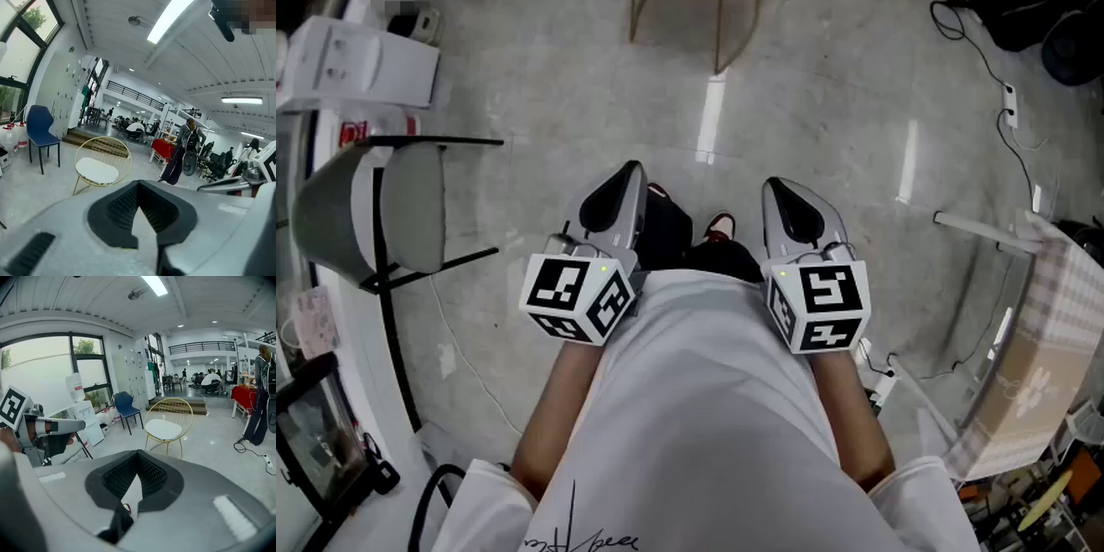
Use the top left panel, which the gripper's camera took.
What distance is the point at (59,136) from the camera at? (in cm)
164.5 centimetres
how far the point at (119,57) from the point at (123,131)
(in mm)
3333 millimetres
